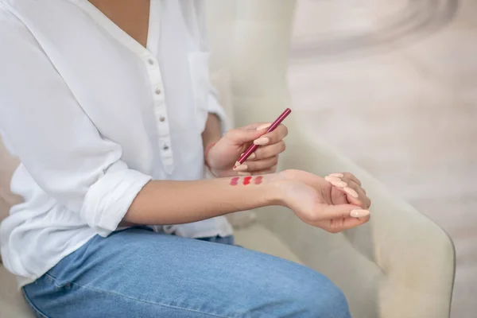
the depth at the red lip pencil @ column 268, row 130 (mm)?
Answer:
Close to 1224mm.
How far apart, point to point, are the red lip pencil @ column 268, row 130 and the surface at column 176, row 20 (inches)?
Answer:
Roughly 8.9in.
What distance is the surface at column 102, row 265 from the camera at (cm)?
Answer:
Close to 112.6cm.
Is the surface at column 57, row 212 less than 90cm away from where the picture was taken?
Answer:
nope
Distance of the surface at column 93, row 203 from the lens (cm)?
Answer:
About 110.2cm from the camera.
